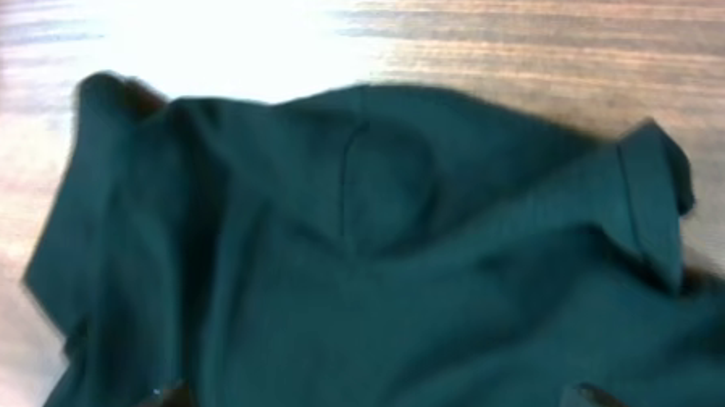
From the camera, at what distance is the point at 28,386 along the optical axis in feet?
1.25

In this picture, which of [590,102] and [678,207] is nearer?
[678,207]

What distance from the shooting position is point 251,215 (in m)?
0.29

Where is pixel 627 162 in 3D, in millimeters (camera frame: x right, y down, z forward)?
(108, -17, 207)

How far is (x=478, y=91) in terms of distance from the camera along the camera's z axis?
0.24 metres

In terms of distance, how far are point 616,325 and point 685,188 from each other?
66mm

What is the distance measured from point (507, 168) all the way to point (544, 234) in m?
0.04

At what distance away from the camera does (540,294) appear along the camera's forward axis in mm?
239

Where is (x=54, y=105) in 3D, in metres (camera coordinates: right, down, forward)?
(-0.195, -0.062, 0.343)

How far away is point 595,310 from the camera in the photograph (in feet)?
0.74

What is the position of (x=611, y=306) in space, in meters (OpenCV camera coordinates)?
(0.109, 0.045, 0.223)

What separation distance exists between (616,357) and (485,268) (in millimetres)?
69

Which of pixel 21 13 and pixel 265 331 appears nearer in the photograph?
pixel 265 331

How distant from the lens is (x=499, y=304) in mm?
247

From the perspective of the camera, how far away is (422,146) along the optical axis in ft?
0.83

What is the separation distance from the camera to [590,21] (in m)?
0.23

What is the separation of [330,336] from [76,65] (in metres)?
0.23

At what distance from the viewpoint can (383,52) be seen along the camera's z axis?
0.853ft

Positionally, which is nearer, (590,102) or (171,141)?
(590,102)

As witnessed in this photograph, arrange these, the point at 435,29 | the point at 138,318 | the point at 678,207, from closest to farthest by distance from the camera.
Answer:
the point at 678,207
the point at 435,29
the point at 138,318

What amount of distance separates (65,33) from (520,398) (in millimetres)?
338

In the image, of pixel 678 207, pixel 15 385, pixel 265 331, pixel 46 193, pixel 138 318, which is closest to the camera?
pixel 678 207

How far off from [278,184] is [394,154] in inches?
2.68
